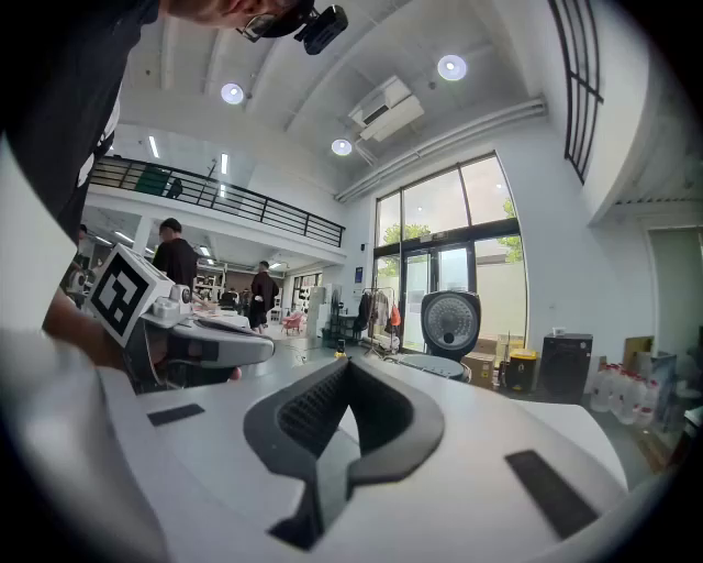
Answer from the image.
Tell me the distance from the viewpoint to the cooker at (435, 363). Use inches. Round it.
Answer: roughly 23in
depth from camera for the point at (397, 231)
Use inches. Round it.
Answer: roughly 169in
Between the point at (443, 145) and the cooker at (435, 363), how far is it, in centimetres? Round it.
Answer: roughly 439cm
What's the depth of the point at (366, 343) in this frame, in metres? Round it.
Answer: roughly 4.07m
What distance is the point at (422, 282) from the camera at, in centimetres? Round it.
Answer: roughly 355cm
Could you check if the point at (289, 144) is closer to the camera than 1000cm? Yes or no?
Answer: yes
